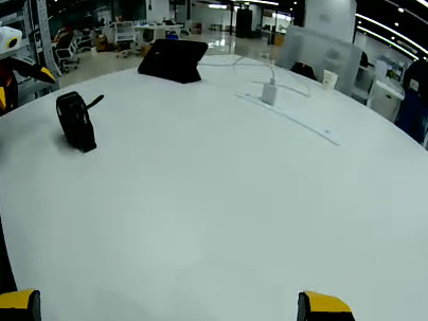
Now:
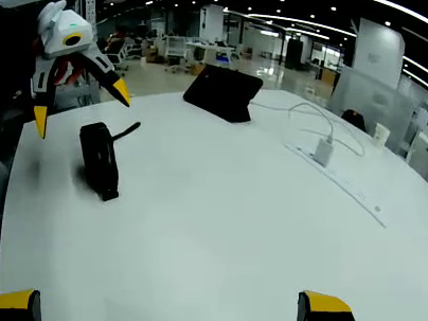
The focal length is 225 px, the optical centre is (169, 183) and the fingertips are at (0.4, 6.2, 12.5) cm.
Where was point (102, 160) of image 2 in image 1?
[79, 120]
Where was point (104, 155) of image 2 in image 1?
[80, 114]
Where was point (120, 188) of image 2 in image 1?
[97, 140]
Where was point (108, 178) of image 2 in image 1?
[85, 135]
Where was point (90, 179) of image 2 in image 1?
[70, 139]
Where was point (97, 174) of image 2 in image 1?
[76, 132]
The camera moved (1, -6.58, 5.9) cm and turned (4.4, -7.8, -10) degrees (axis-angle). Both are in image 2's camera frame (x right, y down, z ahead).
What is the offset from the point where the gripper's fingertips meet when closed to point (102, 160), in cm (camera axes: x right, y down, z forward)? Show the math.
Same point in image 1: (79, 120)
Lens distortion: too large to triangulate
Depth by eye ≈ 30.9 cm
Right of the camera ≈ -9.6 cm
Down from the camera ≈ -3.2 cm
Offset = (right, down, depth) − fingertips = (-9.6, -3.2, 30.9) − (0.4, 6.2, 12.5) = (-10.0, -9.4, 18.4) cm
Between the fingers? no
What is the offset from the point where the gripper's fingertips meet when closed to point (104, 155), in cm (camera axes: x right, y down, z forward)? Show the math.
Same point in image 1: (80, 114)
Lens distortion: too large to triangulate
Depth by eye ≈ 30.8 cm
Right of the camera ≈ -9.2 cm
Down from the camera ≈ -4.0 cm
Offset = (right, down, depth) − fingertips = (-9.2, -4.0, 30.8) − (0.4, 6.2, 12.5) = (-9.6, -10.2, 18.3) cm
Between the fingers? no
